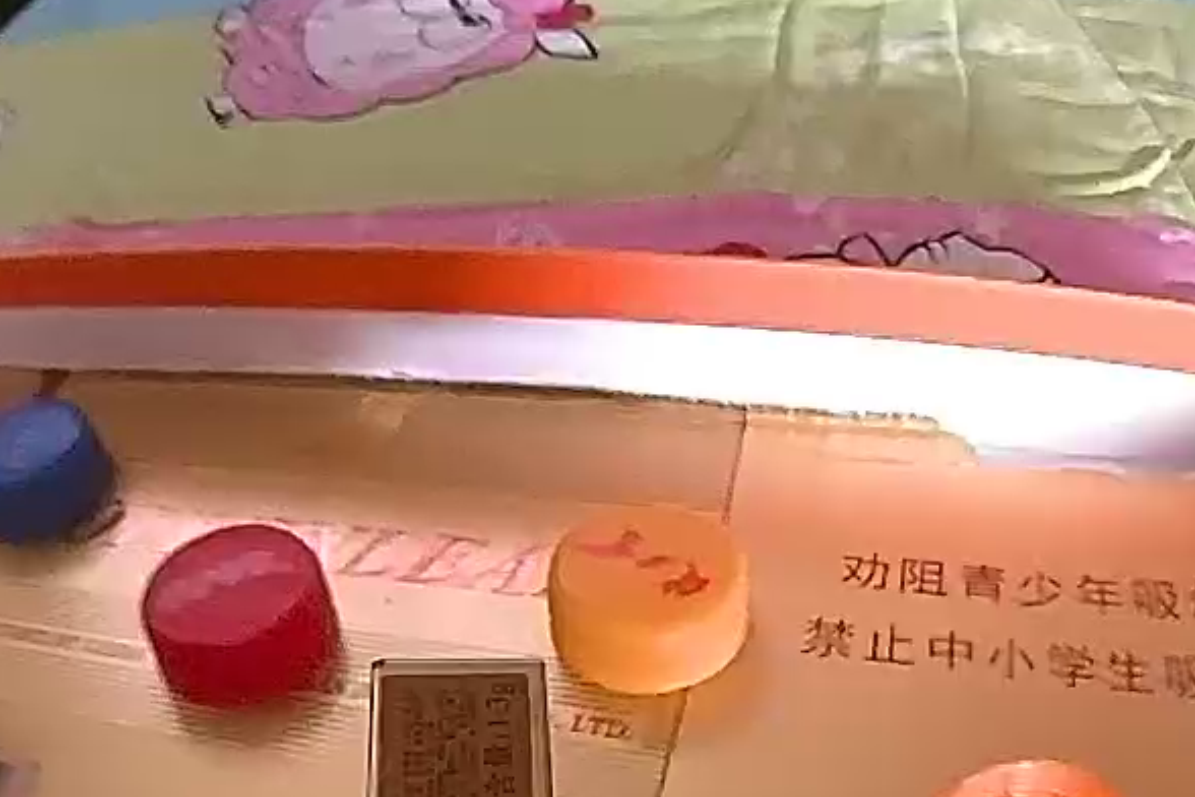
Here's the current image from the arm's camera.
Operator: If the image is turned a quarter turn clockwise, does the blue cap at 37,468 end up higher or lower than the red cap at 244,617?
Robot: Higher
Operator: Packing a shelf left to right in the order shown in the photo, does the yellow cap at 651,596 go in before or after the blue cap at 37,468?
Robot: After
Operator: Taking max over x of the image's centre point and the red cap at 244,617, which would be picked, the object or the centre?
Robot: The centre
